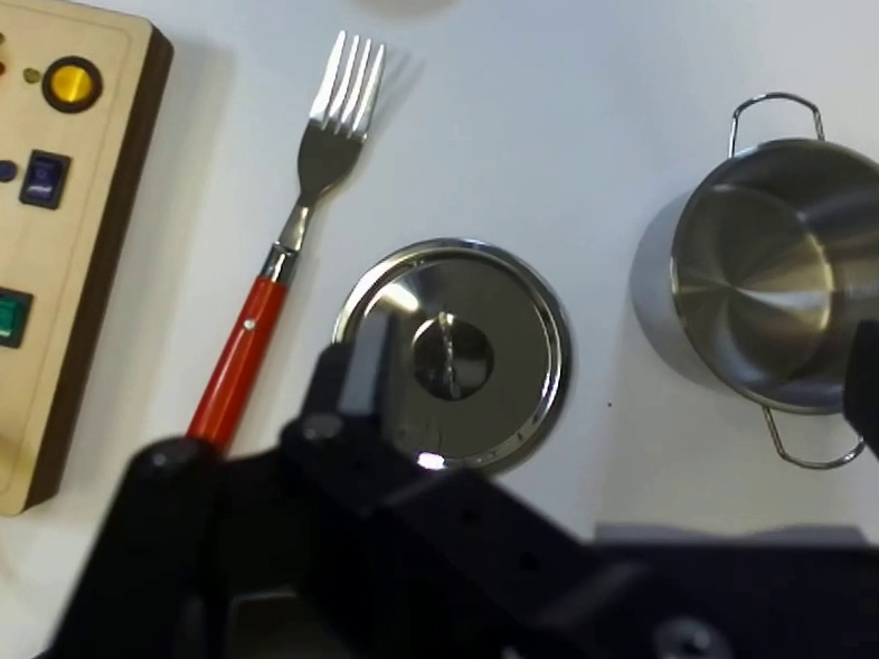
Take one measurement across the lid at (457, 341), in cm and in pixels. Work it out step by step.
Actual size ~ 9.6 cm
Endpoints: (405, 248), (518, 451)
Size in the image = sqrt((518 - 405)**2 + (451 - 248)**2) = 232 px
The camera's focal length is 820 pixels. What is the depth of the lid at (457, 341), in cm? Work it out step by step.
Distance = focal length * actual size / size in the image = 820 * 9.6 / 232 = 33.9 cm
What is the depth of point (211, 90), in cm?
35.6
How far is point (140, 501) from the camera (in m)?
0.098
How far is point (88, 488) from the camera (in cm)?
33.5
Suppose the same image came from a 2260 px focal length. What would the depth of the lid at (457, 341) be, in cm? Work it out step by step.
Distance = focal length * actual size / size in the image = 2260 * 9.6 / 232 = 93.5 cm
